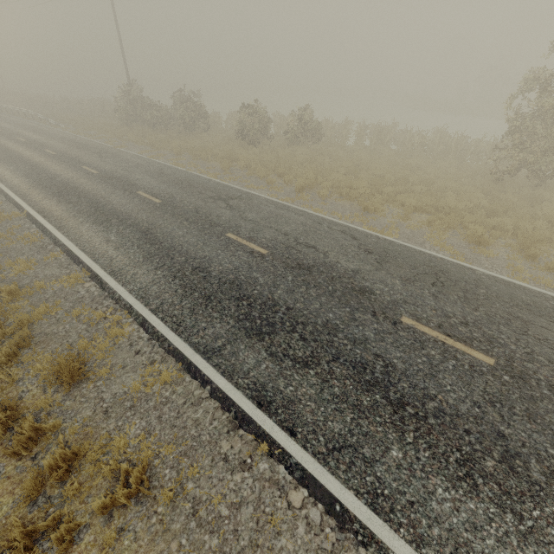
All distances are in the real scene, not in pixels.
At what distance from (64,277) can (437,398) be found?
9154 millimetres

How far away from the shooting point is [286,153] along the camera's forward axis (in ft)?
58.9

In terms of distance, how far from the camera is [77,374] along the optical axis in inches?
197

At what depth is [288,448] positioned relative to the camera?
4.12 metres

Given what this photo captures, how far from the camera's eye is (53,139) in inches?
811

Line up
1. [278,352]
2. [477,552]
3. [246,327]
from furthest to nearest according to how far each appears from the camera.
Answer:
[246,327] > [278,352] > [477,552]

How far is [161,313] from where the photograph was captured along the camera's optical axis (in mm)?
6316

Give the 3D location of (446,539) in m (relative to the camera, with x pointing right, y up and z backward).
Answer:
(2.03, -3.15, -3.32)

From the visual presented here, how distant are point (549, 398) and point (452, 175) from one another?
1451cm

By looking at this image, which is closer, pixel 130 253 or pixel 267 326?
pixel 267 326

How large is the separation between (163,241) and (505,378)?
358 inches

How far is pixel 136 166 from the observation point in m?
15.4

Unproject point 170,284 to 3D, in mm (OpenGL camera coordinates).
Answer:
(-2722, -189, -7109)

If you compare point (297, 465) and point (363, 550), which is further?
point (297, 465)

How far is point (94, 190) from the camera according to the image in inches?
481

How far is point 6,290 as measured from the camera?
680 centimetres

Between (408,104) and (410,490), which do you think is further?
(408,104)

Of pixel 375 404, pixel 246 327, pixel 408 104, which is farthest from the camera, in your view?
pixel 408 104

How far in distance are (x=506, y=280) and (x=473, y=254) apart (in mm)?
1615

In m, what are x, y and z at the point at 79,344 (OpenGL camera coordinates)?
(-4.04, -1.39, -5.66)

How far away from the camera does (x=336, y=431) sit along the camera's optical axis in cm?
429
